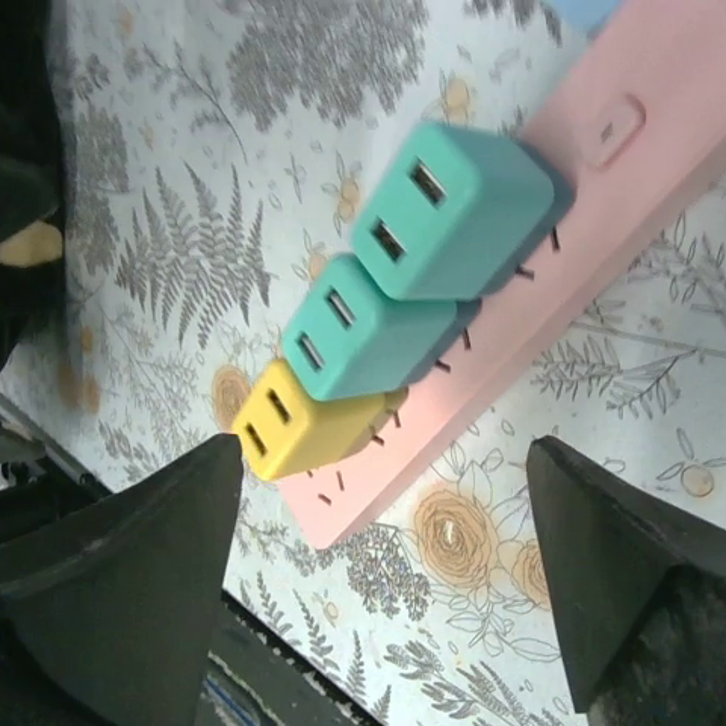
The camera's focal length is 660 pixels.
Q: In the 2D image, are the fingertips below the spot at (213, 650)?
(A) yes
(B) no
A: B
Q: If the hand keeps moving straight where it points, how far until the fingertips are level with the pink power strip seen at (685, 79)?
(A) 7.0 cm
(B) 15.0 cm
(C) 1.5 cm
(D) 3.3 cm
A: A
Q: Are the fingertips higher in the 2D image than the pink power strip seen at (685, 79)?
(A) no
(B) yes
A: A
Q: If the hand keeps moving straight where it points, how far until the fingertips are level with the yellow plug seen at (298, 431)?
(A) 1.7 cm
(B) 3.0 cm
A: B
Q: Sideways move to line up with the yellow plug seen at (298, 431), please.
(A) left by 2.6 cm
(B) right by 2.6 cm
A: A
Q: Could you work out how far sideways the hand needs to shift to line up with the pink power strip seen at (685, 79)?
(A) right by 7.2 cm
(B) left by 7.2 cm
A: A
